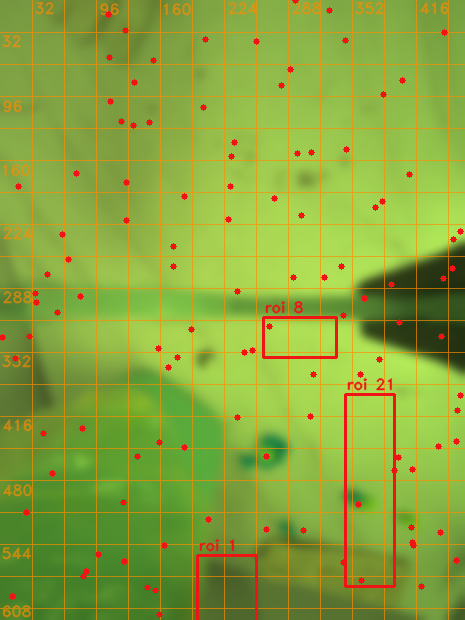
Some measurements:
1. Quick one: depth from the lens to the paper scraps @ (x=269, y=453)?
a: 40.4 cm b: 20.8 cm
a
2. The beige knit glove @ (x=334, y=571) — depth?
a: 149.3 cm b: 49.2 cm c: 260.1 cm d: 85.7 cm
b
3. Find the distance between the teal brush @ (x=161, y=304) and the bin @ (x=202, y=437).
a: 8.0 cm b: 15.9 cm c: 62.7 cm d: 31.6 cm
d
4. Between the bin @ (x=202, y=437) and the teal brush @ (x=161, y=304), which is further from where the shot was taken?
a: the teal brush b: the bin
b
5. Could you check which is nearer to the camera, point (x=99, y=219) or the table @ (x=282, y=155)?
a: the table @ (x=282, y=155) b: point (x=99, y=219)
a
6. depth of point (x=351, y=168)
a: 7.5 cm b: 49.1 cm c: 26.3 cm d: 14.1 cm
c
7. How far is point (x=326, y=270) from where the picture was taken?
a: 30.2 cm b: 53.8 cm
a
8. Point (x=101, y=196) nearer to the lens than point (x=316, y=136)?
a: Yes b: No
b
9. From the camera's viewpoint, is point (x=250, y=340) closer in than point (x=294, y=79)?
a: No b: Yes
a
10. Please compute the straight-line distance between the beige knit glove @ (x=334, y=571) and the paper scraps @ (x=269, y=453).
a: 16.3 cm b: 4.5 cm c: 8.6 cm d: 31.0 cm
d
